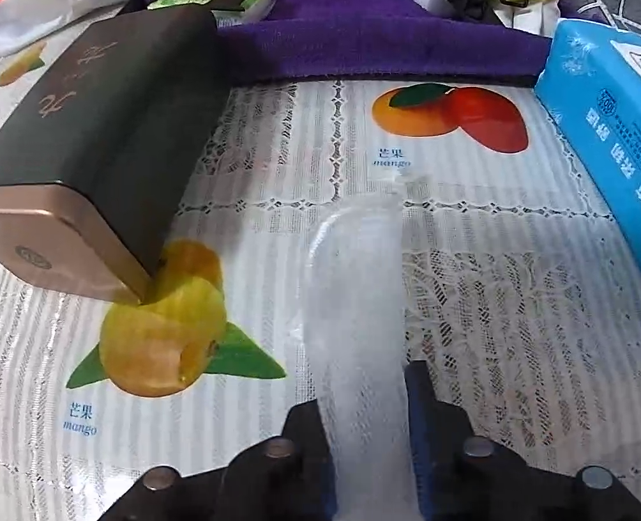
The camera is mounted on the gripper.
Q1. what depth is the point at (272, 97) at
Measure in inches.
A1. Around 7.7 in.

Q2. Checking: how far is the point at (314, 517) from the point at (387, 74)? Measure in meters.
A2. Around 0.205 m.

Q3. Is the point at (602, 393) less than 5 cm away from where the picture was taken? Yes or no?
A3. No.

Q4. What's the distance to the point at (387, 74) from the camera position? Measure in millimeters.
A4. Around 197 mm.

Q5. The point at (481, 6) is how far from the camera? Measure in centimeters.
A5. Around 19.5 cm.

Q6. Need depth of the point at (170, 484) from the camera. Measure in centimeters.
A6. Around 6.5 cm.

